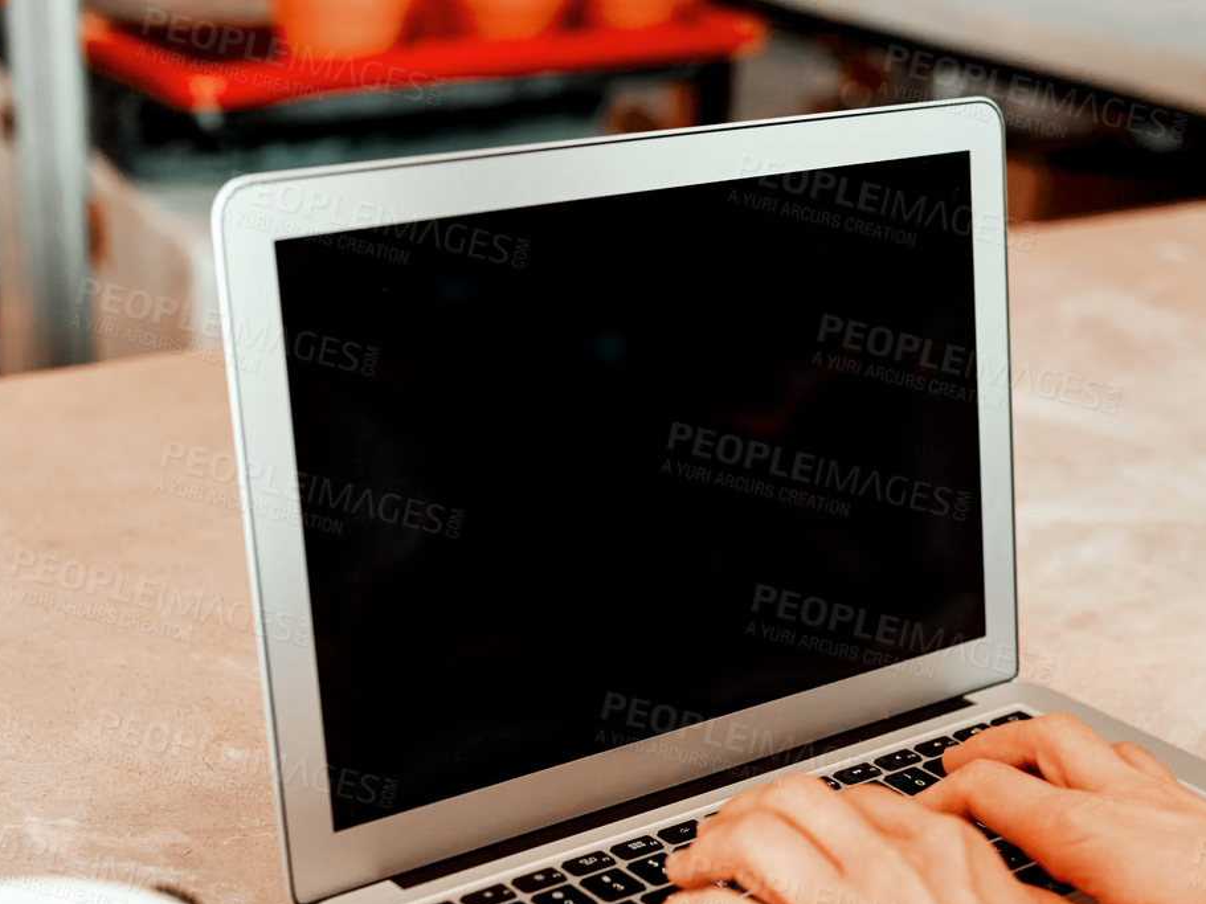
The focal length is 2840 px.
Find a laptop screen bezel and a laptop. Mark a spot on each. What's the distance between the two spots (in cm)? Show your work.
Laptop screen bezel: pixel (561, 183), depth ≈ 87.7 cm
Laptop: pixel (644, 602), depth ≈ 93.7 cm
Offset in the image plane ≈ 12.8 cm
Depth offset = 93.7 - 87.7 = 6.0 cm
Straight-line distance = sqrt(offset in the image plane^2 + depth offset^2) = sqrt(12.8^2 + 6.0^2) = 14.1 cm
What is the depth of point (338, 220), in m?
0.827
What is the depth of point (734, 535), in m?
0.954
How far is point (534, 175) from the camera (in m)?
0.869
